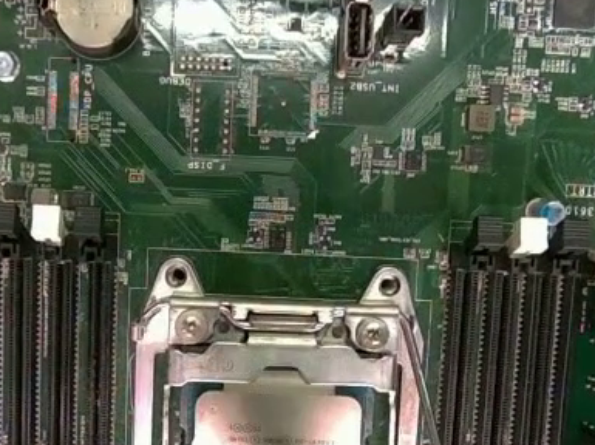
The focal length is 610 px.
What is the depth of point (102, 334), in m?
0.16
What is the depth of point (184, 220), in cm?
16.0
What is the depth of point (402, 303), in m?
0.16
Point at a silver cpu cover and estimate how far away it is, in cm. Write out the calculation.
Position in the image: (285, 396)
Edges: (133, 416), (418, 420)
Apparent span = sqrt((418 - 133)^2 + (420 - 416)^2) = 285 px
Real span ≈ 7.6 cm
Depth = focal length * real span / apparent span = 610 * 7.6 / 285 = 16.3 cm
